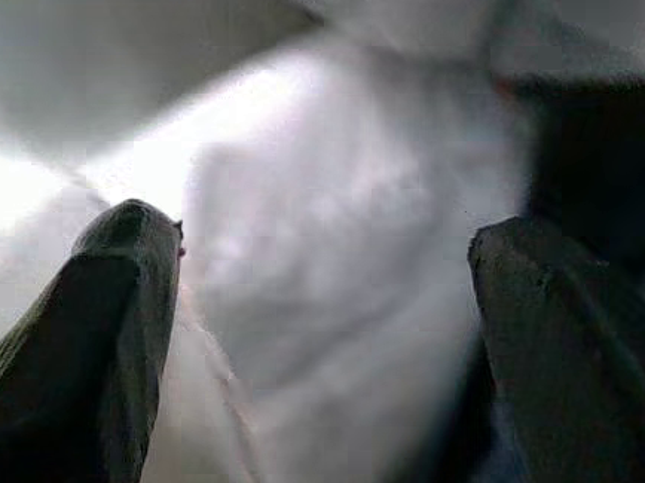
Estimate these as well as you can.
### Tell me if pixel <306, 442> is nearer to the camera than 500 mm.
yes

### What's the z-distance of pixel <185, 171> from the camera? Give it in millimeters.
Its depth is about 119 mm.

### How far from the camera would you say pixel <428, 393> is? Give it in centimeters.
Roughly 23.3 cm from the viewpoint.

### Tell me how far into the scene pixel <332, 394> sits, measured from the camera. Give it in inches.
The depth is 8.1 in.

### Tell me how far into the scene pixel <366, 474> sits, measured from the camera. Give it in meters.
That's 0.225 m.

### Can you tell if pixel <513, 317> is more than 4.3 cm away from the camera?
yes

